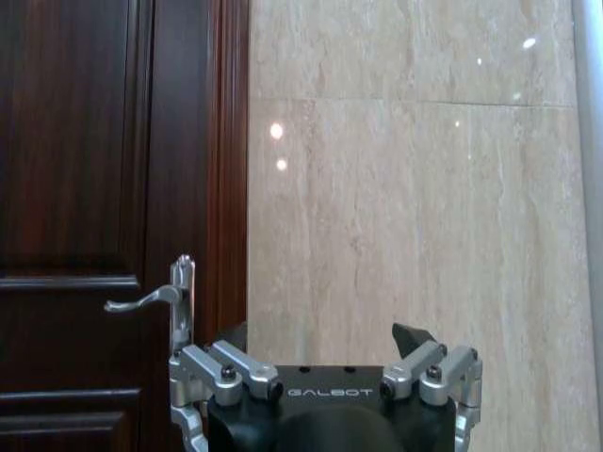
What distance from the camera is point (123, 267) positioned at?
20.49 inches

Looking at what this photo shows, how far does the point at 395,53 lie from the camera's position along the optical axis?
1.544 feet

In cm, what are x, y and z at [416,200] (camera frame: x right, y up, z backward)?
(16.8, 3.4, -45.3)

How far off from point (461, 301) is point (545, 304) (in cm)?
13.1

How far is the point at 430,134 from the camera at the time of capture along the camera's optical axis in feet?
1.517

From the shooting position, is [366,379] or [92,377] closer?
[366,379]

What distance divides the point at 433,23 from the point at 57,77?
2.133ft

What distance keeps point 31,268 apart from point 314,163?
1.628 feet

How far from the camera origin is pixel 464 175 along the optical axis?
0.460 m

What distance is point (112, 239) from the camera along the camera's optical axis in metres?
0.523

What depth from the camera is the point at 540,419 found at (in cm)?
43.6

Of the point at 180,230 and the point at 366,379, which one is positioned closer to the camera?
the point at 366,379

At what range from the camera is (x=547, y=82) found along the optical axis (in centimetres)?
47.9

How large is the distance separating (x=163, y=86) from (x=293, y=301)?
378 millimetres

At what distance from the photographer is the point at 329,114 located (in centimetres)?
45.7

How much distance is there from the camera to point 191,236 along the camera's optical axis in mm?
529

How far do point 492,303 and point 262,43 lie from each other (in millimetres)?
449

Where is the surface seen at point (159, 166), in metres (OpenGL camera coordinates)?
(-0.254, 0.085, -0.536)

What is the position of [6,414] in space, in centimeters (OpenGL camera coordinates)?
(-48.5, -22.5, -49.5)

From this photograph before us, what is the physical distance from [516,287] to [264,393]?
0.465 m
